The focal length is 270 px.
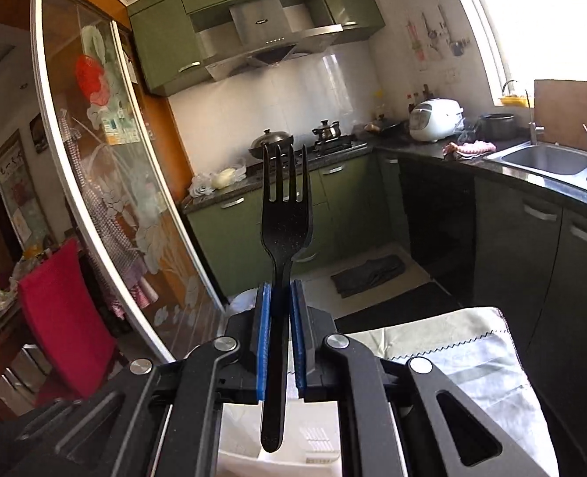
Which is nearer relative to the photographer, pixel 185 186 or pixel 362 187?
pixel 362 187

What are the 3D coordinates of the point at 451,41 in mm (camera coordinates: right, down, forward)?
(946, -1110, 1043)

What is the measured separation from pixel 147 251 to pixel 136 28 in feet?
5.19

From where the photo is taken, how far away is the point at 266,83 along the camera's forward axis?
6.097 feet

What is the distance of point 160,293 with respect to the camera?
1.07 meters

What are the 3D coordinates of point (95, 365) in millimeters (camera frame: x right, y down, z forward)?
(-848, 574, 846)

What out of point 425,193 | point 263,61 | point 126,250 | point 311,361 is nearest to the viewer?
point 311,361

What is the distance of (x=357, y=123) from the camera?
6.758ft

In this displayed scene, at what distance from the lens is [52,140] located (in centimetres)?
54.7

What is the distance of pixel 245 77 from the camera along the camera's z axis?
1.82 m

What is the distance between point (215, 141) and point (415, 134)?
147.1 cm

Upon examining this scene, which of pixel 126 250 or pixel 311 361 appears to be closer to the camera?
pixel 311 361

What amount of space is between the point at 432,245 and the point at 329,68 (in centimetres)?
158.1

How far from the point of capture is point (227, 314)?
181.0 centimetres

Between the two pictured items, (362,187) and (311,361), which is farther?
(362,187)

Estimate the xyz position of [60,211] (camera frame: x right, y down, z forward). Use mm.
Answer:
(-2350, -240, 1970)

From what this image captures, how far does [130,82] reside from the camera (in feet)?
3.89

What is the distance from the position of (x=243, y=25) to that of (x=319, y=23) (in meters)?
0.60

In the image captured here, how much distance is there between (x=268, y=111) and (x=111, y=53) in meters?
1.27

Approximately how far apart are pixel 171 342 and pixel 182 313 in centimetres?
22.3

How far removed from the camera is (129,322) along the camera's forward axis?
74.57 inches

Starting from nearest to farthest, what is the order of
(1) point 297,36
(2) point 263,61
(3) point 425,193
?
(3) point 425,193 → (1) point 297,36 → (2) point 263,61

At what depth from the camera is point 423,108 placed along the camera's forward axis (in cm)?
119.3
